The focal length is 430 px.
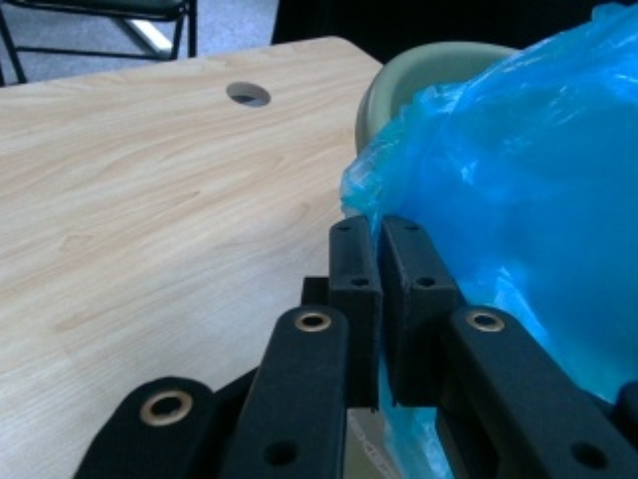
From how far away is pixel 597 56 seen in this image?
120 millimetres

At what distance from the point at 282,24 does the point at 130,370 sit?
1481 mm

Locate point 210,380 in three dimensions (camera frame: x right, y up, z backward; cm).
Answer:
(-6.6, -8.6, -26.6)

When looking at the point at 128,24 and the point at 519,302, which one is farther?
the point at 128,24

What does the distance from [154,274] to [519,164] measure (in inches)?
10.07

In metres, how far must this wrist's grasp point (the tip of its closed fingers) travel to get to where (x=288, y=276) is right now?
0.225

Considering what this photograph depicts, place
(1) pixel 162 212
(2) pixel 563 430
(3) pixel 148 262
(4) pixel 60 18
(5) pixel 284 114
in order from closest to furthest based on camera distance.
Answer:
1. (2) pixel 563 430
2. (3) pixel 148 262
3. (1) pixel 162 212
4. (5) pixel 284 114
5. (4) pixel 60 18

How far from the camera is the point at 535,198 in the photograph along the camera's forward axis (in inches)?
4.74

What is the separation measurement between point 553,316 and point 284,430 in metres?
0.105

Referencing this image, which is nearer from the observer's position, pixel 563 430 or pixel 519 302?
pixel 563 430

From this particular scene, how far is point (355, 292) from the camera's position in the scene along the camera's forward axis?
79mm

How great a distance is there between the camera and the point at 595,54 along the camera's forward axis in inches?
4.72

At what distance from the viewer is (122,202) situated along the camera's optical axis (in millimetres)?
339

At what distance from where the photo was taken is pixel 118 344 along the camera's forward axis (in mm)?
267

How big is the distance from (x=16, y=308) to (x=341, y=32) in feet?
4.760

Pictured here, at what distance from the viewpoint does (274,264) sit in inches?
13.30

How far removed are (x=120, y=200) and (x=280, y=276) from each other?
0.138m

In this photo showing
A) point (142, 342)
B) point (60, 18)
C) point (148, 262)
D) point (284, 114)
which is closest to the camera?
point (142, 342)

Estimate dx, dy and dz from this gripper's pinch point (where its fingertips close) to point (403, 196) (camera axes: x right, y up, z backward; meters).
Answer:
(0.011, 0.020, -0.009)

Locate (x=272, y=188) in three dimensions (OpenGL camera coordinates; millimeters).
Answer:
(-42, 46, -395)

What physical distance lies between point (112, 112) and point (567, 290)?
41.0 centimetres

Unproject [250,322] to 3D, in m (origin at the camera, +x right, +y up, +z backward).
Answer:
(-0.047, -0.057, -0.299)

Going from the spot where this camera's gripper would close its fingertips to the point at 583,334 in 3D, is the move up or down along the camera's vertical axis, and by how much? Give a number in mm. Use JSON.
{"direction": "down", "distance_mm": 20}

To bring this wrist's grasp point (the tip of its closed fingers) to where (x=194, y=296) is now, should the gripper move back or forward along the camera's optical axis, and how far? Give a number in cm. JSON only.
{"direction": "forward", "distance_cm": 18.8}

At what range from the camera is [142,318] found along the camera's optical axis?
0.924 feet

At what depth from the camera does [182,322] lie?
28.6 cm

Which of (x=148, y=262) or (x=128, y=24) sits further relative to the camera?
(x=128, y=24)
